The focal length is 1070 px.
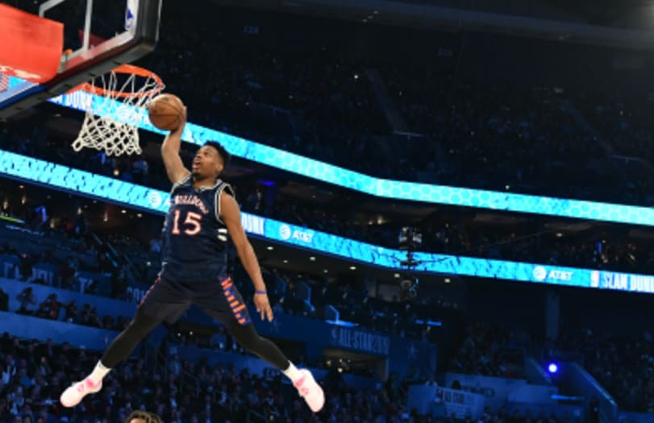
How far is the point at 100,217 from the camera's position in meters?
42.1

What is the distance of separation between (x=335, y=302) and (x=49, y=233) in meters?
10.9

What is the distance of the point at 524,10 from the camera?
49.6 meters

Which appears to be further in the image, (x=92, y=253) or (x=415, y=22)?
(x=415, y=22)

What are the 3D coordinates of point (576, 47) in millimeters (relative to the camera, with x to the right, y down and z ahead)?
(11585, -7642, 51018)

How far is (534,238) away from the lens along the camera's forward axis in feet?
158

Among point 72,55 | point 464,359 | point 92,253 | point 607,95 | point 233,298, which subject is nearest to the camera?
point 233,298

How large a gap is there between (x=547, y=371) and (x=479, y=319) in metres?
5.36

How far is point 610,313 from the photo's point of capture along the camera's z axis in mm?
50006

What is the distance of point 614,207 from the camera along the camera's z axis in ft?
151

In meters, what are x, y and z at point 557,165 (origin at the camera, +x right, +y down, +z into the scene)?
(10.03, -1.98, 47.42)

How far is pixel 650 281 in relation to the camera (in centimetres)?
4630

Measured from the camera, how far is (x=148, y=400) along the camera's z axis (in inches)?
1038

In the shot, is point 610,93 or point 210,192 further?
point 610,93

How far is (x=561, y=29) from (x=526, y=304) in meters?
12.5

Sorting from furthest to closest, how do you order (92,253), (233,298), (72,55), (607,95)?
(607,95)
(92,253)
(72,55)
(233,298)

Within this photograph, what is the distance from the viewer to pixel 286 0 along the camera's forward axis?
4673cm

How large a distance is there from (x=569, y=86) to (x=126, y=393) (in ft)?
105

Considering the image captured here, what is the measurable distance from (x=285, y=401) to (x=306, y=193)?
1741 centimetres

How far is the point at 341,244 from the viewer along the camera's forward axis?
141ft

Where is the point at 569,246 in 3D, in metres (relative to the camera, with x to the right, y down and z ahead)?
(11.06, 1.60, 49.49)

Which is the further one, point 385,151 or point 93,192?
point 385,151

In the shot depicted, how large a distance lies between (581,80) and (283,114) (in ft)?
52.7
